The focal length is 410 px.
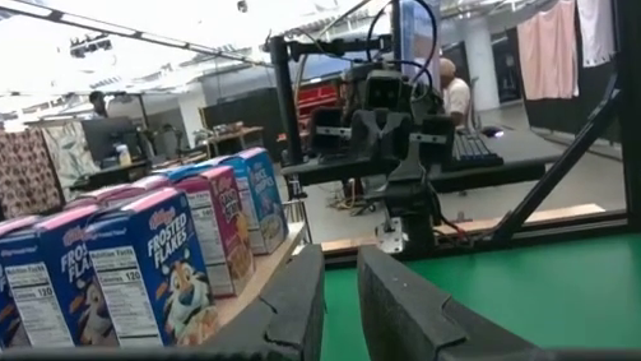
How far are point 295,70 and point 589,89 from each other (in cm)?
461.3

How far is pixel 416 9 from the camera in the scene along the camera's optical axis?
3.683ft

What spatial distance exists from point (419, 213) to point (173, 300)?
53.6 cm

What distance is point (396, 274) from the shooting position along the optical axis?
0.085m

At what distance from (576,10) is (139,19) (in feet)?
15.613

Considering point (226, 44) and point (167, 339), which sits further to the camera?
point (226, 44)

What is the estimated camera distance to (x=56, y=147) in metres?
5.088

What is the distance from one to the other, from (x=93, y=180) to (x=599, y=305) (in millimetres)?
4367

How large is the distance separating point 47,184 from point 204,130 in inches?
90.38

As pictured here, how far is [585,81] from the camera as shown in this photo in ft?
15.746

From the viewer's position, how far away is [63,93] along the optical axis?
465.5 cm

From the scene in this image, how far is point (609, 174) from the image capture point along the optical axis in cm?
352.0

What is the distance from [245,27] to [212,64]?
593 millimetres

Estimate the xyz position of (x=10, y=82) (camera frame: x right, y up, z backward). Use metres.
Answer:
(-3.449, 1.092, -4.427)

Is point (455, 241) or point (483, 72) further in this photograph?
point (483, 72)

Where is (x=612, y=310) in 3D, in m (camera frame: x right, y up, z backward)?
(0.345, -0.154, -0.495)

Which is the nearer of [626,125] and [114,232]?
[114,232]

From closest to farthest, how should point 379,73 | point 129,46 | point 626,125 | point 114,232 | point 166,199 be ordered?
1. point 114,232
2. point 166,199
3. point 379,73
4. point 626,125
5. point 129,46

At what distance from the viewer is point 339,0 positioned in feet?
15.222

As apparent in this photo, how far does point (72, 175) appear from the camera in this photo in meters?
5.177

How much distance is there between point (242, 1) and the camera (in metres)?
4.491

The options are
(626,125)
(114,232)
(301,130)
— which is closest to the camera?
(114,232)

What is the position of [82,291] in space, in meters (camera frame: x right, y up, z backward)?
(-0.176, -0.082, -0.294)
